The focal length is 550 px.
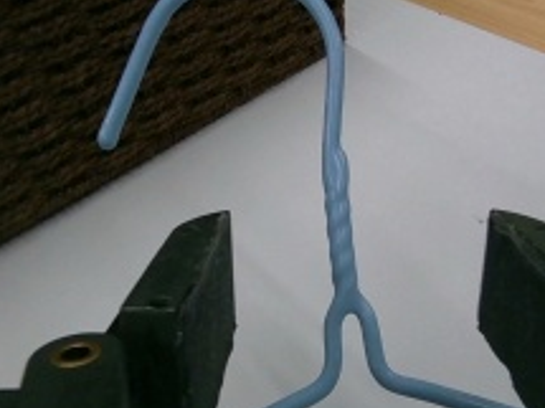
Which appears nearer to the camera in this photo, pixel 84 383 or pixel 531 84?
pixel 84 383

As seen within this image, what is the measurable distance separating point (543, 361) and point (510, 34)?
0.33 m

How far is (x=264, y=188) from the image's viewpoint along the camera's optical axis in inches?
10.47

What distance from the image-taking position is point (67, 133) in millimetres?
257

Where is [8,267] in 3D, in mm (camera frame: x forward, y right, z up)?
(260, -120, -29)

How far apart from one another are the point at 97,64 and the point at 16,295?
107 millimetres

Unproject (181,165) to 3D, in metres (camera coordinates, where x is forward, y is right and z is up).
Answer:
(0.288, -0.046, 0.019)

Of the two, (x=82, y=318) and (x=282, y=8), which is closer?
(x=82, y=318)

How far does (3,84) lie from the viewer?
0.761 ft

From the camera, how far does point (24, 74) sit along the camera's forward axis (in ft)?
0.77

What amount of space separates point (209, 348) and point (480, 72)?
26.5cm

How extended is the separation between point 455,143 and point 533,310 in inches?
7.61

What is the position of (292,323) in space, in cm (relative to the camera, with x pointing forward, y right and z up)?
(21.1, 0.8, -4.6)

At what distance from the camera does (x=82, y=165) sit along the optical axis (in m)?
0.27

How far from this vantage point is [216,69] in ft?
0.95

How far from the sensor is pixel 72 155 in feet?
0.87

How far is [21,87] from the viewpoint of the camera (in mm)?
236

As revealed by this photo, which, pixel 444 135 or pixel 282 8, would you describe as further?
pixel 282 8

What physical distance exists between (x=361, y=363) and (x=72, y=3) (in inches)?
7.19

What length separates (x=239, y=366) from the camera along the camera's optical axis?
0.20 metres

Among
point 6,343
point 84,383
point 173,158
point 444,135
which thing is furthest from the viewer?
point 173,158

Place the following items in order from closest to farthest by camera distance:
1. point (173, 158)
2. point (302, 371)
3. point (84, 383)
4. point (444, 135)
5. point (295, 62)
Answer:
point (84, 383), point (302, 371), point (444, 135), point (173, 158), point (295, 62)
